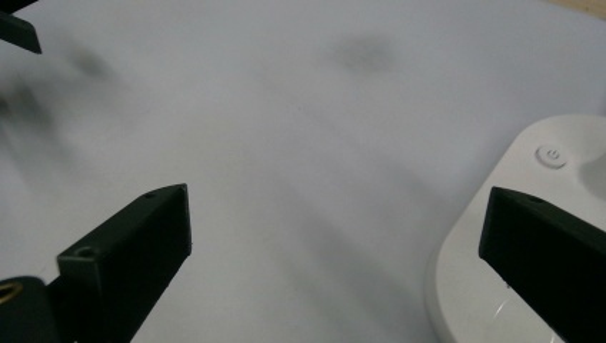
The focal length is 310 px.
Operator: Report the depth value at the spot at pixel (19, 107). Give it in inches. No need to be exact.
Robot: 13 in.
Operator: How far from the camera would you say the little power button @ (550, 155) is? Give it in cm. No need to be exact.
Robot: 19 cm.
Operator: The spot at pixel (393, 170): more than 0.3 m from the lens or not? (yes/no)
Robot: No.
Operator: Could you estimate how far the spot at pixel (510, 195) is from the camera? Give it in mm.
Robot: 85 mm.
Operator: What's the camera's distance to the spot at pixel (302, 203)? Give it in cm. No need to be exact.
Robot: 23 cm.
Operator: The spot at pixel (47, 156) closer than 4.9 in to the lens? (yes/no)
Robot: No.
